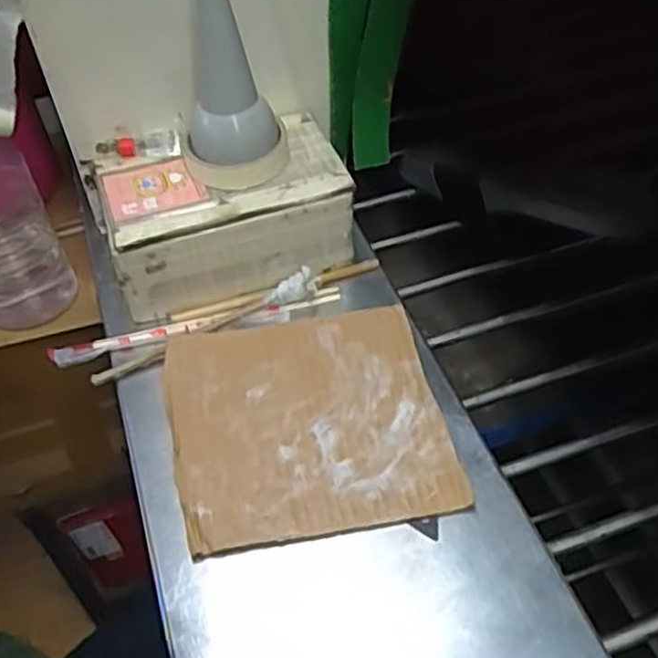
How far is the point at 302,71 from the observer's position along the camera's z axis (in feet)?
2.020

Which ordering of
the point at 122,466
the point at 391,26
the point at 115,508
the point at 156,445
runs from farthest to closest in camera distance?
the point at 115,508, the point at 122,466, the point at 391,26, the point at 156,445

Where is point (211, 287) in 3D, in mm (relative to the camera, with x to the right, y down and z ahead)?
(-95, -33, 587)

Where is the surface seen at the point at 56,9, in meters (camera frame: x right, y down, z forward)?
(-0.192, -0.224, 0.499)

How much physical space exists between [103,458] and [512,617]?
585mm

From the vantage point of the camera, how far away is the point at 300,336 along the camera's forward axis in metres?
0.570

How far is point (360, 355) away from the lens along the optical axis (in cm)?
56.0

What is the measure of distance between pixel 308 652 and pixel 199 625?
0.217ft

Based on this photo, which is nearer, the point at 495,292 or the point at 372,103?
the point at 372,103

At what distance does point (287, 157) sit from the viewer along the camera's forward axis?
0.587 m

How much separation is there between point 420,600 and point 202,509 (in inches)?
5.84

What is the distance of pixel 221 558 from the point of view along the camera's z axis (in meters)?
0.471

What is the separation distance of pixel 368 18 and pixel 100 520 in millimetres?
775

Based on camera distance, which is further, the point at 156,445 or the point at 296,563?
the point at 156,445

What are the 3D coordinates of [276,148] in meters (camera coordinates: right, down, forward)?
(-0.042, -0.144, 0.575)

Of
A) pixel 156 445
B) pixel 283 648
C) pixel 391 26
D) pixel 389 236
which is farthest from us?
pixel 389 236

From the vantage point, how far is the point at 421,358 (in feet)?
1.854

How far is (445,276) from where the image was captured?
684 mm

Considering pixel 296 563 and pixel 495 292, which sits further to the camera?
pixel 495 292

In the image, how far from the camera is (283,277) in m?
0.604

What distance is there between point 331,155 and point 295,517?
28.8 cm

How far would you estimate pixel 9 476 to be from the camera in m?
0.847

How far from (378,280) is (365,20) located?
223 millimetres
